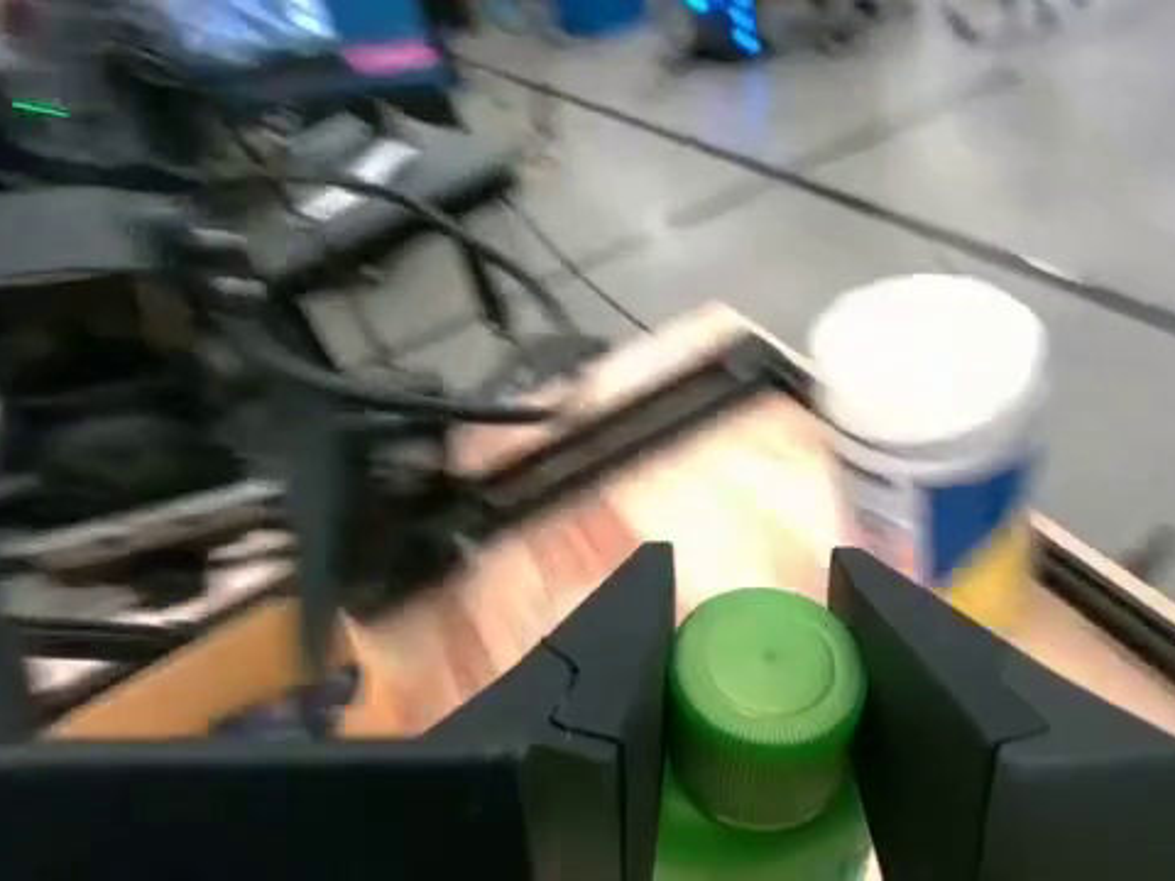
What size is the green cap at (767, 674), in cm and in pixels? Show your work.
Physical size ≈ 2.5 cm
Opposite edges: (762, 828), (770, 591)
Apparent size = sqrt((770 - 762)^2 + (828 - 591)^2) = 237 px
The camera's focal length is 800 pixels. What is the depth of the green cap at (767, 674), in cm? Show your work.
Depth = focal length * physical size / apparent size = 800 * 2.5 / 237 = 8.4 cm
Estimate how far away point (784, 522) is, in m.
0.615
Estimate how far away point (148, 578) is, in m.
0.243
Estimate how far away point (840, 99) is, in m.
4.104
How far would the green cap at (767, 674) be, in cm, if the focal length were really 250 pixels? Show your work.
Depth = focal length * physical size / apparent size = 250 * 2.5 / 237 = 2.6 cm
